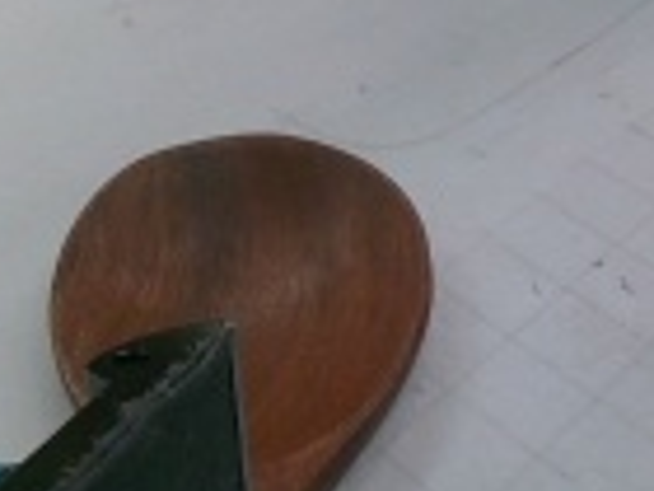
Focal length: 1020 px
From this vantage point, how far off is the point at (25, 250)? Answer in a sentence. The distance between the lens and the point at (25, 250) is 241 millimeters.
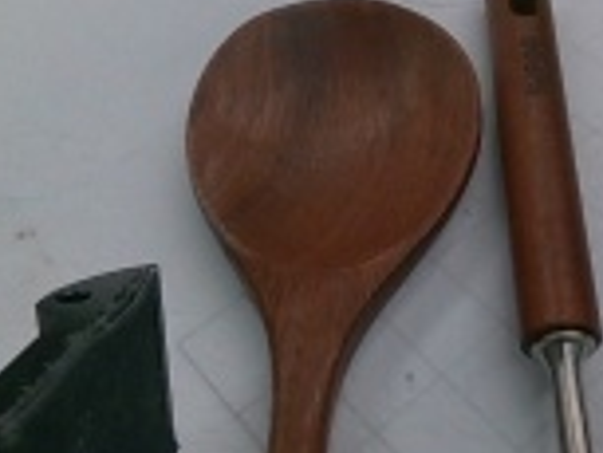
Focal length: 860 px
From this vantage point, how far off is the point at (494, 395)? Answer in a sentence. The distance between the lens and the point at (494, 395) is 182 millimeters.
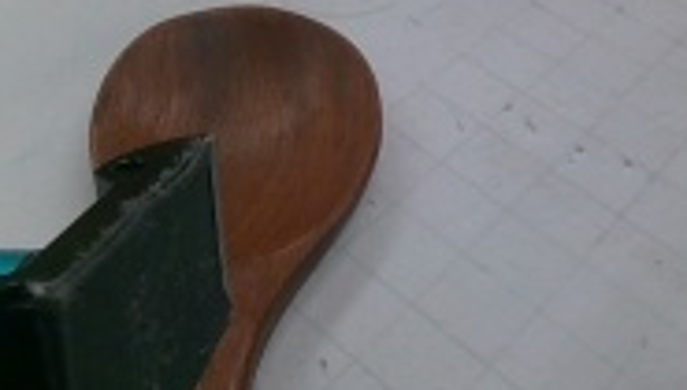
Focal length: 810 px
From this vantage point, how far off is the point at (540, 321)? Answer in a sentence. The distance between the lens and the point at (540, 321) is 192 millimeters.
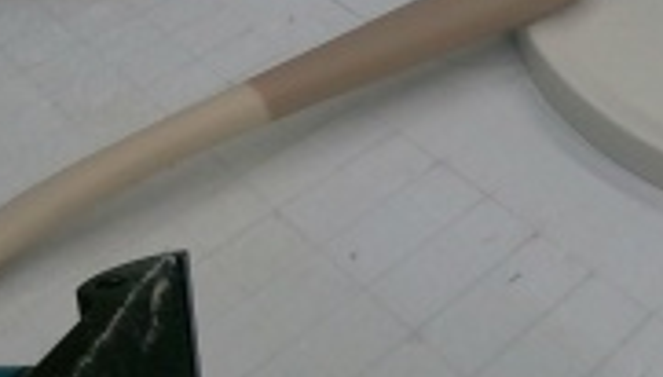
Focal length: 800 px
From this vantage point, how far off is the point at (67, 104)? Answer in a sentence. The distance between the lens and the point at (67, 104) is 280 millimeters.
